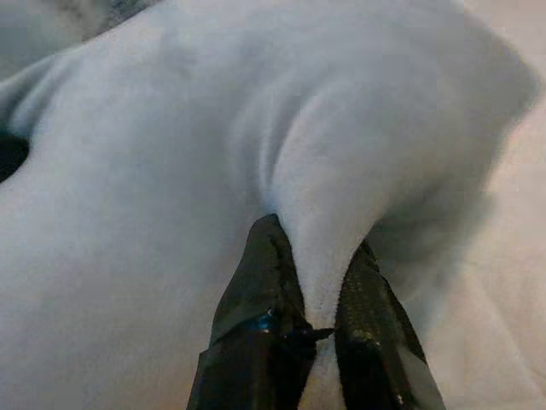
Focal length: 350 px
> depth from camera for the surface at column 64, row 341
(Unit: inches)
Approx. 3.3 in
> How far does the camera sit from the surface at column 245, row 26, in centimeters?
Approx. 12.2 cm
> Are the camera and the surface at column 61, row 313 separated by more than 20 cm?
No
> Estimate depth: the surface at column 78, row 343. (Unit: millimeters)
Approx. 83 mm
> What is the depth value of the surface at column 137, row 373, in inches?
Approx. 3.1 in
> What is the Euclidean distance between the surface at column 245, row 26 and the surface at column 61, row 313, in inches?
Approx. 4.2 in
